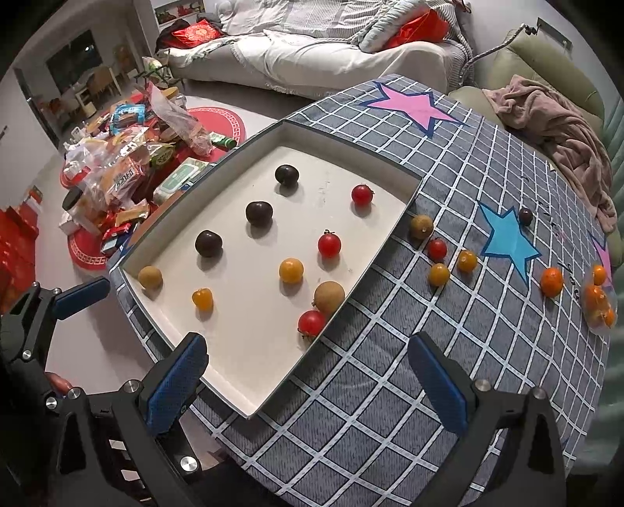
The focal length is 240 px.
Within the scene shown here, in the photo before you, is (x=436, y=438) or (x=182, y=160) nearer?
(x=436, y=438)

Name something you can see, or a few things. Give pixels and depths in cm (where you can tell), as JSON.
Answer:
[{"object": "pink blanket", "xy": [562, 140]}, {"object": "dark fruit", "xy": [525, 215]}, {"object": "tangerine", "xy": [552, 282]}, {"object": "longan", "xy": [421, 226], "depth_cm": 22.2}, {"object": "white tray", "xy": [242, 374], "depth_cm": 18.7}, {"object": "red tomato", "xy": [437, 249], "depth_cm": 21.8}]

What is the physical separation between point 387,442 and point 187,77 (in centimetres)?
284.2

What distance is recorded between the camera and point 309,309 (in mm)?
210

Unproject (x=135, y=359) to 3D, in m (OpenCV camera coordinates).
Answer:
(-0.680, 0.373, 0.730)

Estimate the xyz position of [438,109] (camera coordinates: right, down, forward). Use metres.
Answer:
(0.288, -0.341, 0.377)

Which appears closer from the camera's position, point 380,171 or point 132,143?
point 380,171

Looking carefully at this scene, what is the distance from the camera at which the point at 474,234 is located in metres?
0.237

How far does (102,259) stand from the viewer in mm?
441

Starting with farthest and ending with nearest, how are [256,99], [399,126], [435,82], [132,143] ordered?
[256,99] > [435,82] > [132,143] > [399,126]

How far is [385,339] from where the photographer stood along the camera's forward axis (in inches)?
7.72

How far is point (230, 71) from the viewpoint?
123.1 cm

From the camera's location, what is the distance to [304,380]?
18.6 cm

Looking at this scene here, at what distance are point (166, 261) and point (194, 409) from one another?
0.160 metres

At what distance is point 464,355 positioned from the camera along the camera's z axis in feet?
0.599

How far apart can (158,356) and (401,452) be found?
0.244 meters

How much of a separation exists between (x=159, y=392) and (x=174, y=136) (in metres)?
0.779

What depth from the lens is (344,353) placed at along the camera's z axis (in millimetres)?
194
